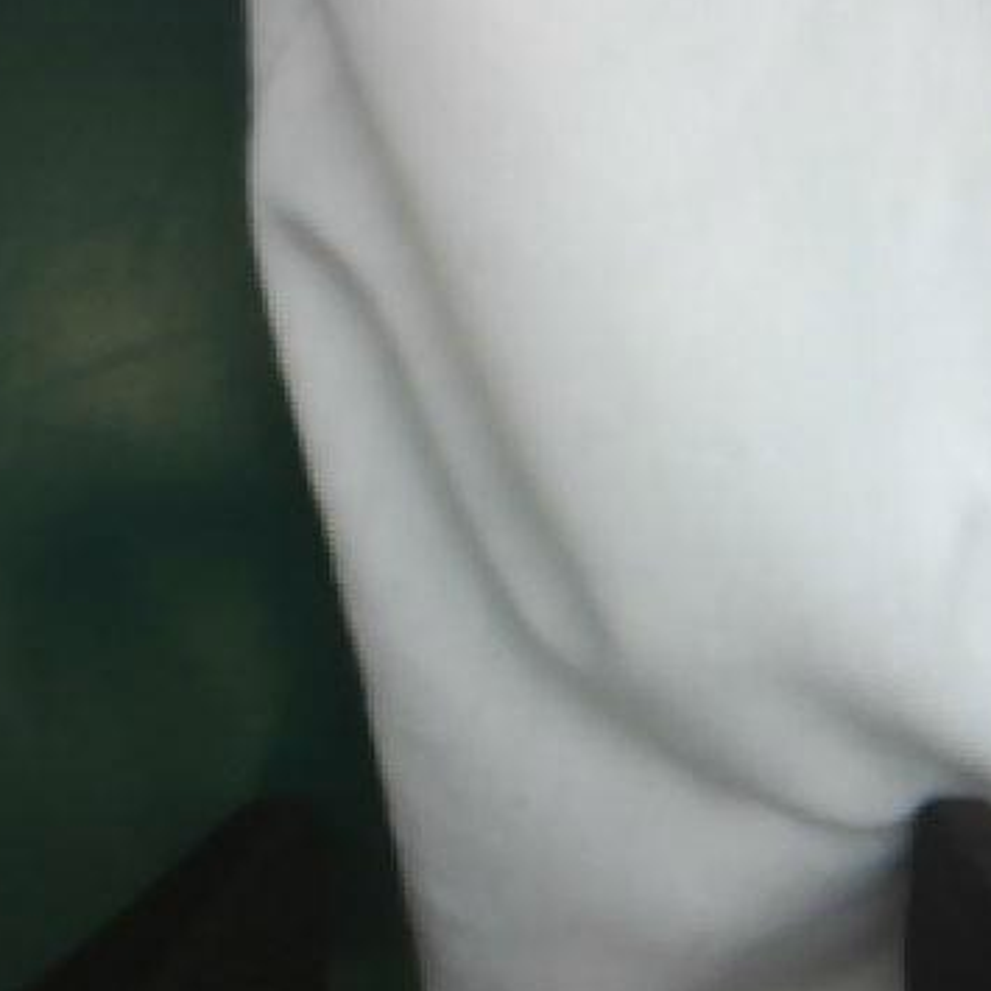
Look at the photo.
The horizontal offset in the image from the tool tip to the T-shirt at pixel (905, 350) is 2.1 centimetres right.
